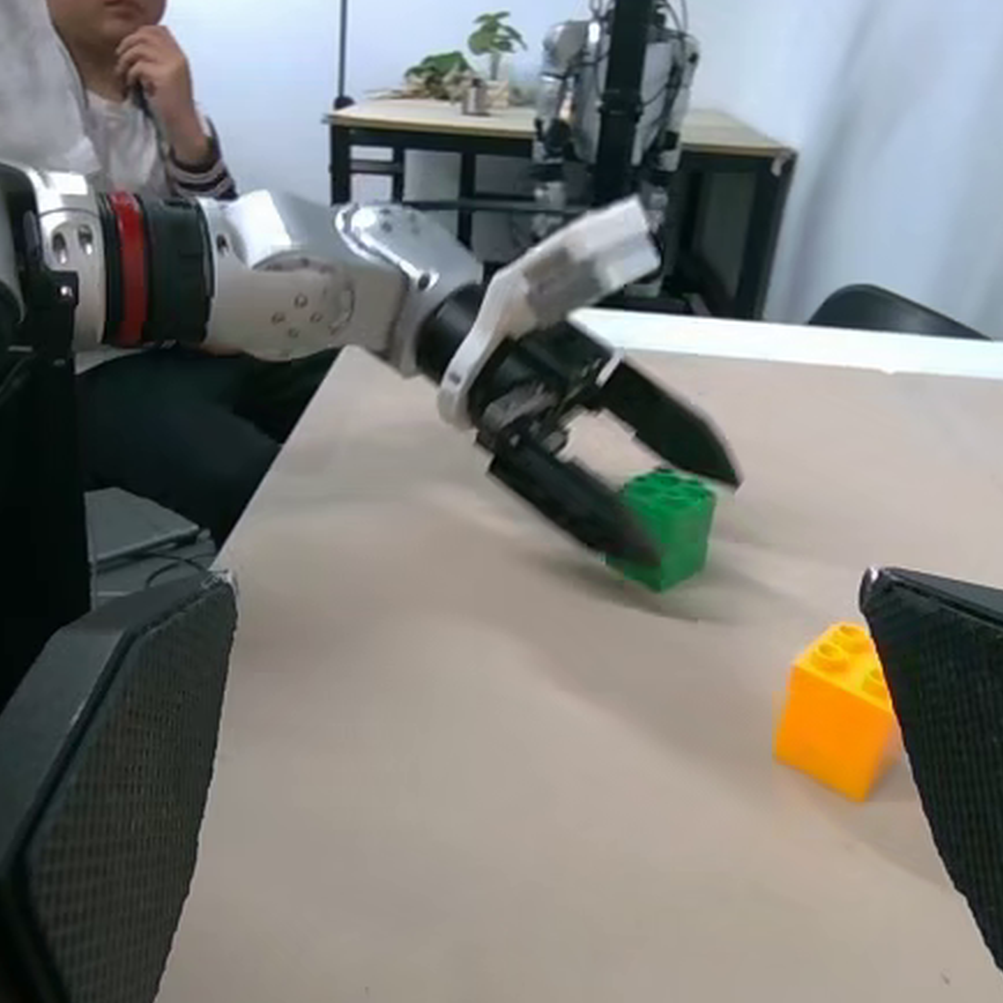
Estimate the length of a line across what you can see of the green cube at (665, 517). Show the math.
True size ≈ 4.9 cm
Endpoints: (651, 587), (675, 472)
Size in pixels = √((675 − 651)² + (587 − 472)²) = 117 px
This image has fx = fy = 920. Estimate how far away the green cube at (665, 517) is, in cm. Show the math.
Distance = focal length × true size ÷ size in pixels = 920 × 4.9 ÷ 117 = 38.5 cm
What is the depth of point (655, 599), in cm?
36.7
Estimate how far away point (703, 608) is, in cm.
36.3
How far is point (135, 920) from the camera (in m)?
0.070
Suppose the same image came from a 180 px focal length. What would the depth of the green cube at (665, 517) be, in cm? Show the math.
Distance = focal length × true size ÷ size in pixels = 180 × 4.9 ÷ 117 = 7.5 cm
